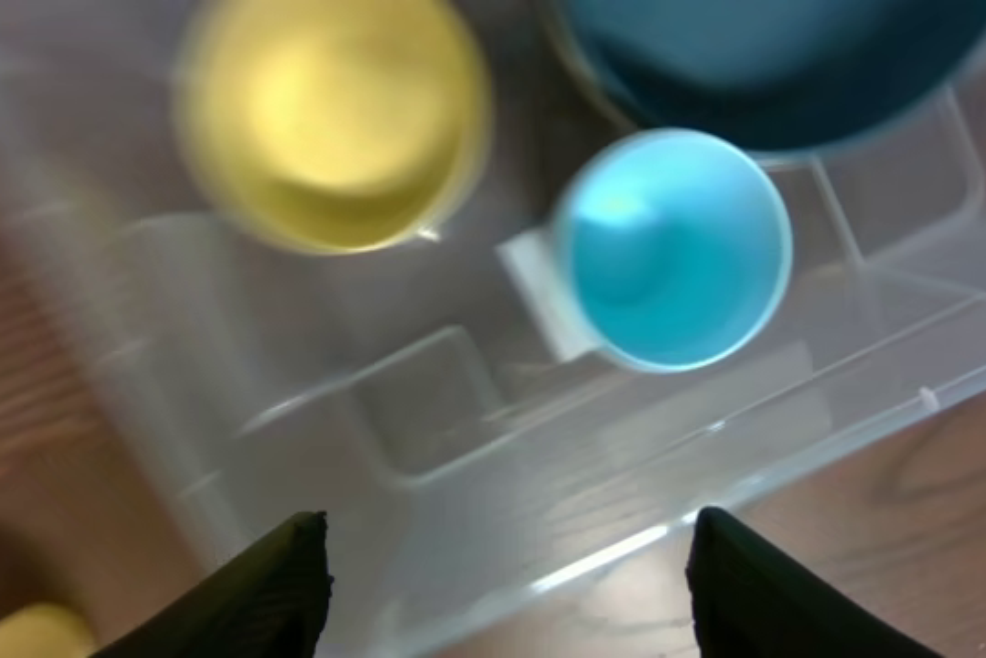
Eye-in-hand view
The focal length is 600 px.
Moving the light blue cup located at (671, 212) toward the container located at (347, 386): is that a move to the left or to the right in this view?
left
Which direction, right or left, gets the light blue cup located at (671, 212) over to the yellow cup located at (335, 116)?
left
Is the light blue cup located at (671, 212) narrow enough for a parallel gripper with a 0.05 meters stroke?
No
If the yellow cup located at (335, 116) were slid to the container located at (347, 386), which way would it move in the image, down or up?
down
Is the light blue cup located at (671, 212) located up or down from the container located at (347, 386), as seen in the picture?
up
